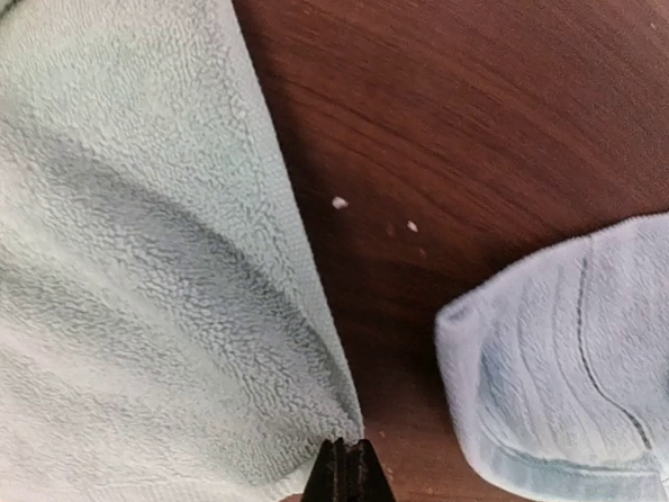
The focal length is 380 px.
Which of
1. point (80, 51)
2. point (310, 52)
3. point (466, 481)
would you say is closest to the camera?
point (80, 51)

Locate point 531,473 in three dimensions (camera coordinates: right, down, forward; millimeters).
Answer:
(68, 78, 105)

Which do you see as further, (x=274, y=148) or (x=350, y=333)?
(x=350, y=333)

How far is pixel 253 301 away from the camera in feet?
0.275

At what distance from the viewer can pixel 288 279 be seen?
0.085 metres

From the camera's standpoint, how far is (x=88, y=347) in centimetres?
8.1

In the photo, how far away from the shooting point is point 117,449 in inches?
3.44

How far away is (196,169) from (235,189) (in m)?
0.010

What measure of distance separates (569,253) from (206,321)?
0.361 ft

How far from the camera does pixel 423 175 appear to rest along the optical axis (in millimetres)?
103

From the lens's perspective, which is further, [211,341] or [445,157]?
[445,157]

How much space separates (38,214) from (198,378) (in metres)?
0.057

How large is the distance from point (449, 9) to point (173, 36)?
80 millimetres

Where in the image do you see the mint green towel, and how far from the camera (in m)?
[123,263], 0.079 m

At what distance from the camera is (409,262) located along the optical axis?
0.348ft

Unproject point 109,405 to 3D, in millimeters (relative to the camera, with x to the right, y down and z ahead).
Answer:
(-60, 41, 84)

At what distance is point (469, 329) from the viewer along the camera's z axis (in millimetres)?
95

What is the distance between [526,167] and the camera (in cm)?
10.6
